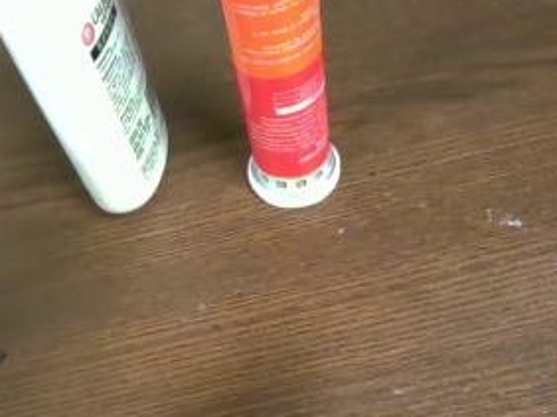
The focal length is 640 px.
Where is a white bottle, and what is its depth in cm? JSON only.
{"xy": [54, 6], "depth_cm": 17.3}
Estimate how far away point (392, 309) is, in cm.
20.9
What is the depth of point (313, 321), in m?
0.211
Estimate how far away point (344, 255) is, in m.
0.223
